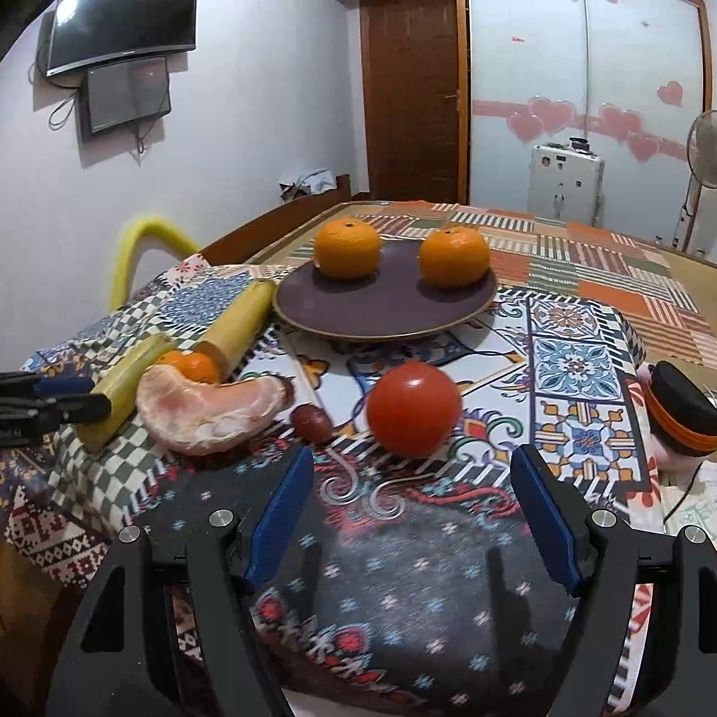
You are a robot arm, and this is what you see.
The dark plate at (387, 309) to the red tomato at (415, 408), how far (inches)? 5.8 inches
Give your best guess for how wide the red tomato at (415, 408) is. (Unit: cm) 4.3 centimeters
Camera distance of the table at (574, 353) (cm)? 24.5 centimeters
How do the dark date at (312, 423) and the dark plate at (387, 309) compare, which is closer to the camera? The dark date
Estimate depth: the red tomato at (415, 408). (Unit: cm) 15.7 centimeters
